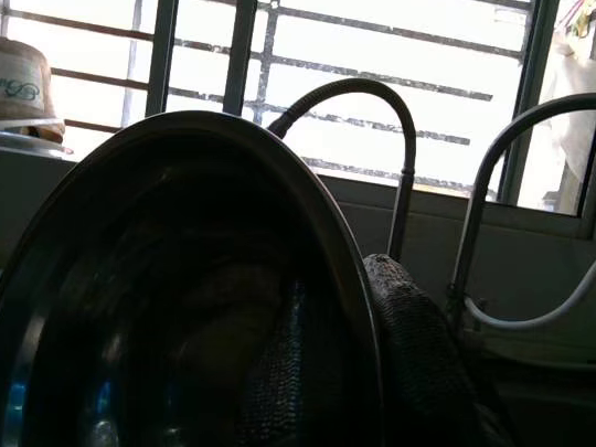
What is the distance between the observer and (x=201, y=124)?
0.338 feet

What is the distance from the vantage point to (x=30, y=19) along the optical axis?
2.656ft

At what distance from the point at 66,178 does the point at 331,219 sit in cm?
9.3

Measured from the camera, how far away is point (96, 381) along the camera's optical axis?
0.144 m

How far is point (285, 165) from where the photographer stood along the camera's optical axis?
0.083 meters

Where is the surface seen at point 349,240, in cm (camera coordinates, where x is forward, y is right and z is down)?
(7.3, 0.8, 0.3)

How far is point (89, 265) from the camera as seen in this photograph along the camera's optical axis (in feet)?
0.474

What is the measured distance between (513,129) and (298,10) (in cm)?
41.2

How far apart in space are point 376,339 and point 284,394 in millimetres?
16

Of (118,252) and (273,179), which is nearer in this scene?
(273,179)

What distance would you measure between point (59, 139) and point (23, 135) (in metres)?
0.053

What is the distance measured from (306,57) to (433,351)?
70.3cm

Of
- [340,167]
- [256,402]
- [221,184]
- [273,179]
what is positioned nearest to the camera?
[256,402]

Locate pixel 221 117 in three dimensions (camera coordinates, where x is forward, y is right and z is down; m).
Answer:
(0.100, -0.017, -0.023)

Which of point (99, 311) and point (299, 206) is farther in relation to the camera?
point (99, 311)

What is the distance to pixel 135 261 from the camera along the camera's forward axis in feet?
0.480

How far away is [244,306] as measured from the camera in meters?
0.137

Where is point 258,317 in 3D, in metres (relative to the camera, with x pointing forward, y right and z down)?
(0.134, -0.012, 0.028)

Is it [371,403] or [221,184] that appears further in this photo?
[221,184]

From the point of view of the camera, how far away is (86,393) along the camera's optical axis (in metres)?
0.142

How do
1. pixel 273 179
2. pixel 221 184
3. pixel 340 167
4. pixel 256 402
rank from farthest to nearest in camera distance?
pixel 340 167 > pixel 221 184 > pixel 273 179 > pixel 256 402

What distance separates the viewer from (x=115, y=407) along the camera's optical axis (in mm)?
142

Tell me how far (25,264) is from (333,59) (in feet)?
2.143
